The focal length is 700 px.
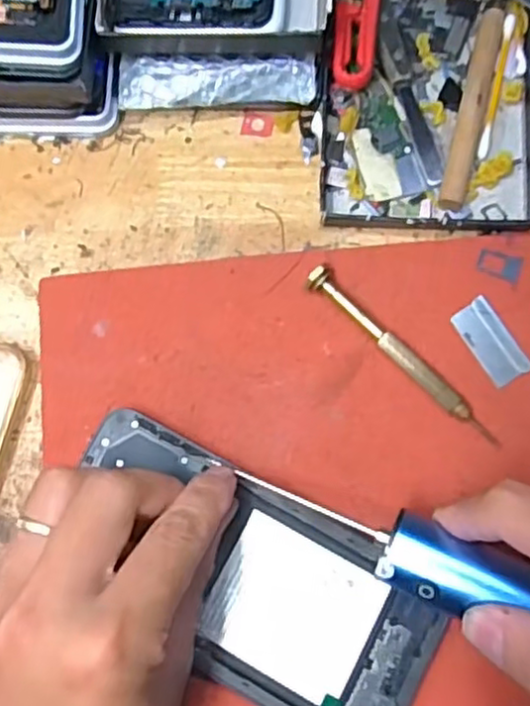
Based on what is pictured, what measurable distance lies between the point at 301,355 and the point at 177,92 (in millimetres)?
133

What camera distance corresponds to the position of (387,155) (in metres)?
0.320

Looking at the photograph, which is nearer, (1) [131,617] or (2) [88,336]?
(1) [131,617]

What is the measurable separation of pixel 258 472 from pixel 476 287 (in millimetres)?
128

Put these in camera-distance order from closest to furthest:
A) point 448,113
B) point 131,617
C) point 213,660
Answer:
point 131,617
point 213,660
point 448,113

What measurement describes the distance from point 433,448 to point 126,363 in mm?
140

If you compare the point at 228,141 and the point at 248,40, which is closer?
the point at 248,40

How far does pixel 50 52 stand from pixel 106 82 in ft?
0.134

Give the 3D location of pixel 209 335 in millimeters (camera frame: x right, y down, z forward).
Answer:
(-25, -8, 317)

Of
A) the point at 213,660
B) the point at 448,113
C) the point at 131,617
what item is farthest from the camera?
the point at 448,113

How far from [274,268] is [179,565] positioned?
0.139m

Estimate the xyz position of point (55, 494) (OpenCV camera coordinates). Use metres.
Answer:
(-0.074, 0.050, 0.252)

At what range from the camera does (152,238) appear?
1.078 ft

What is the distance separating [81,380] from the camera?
12.38 inches

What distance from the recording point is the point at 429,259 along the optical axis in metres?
0.316

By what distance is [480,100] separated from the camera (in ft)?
1.027

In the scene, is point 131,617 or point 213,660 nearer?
point 131,617

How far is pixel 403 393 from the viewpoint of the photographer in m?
0.309

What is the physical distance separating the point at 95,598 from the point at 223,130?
216 millimetres

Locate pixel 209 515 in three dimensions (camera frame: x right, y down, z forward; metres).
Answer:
(-0.021, 0.060, 0.264)

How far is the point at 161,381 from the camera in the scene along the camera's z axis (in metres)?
0.315

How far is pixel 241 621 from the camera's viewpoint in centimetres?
36.5

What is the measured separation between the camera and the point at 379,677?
28.7 centimetres
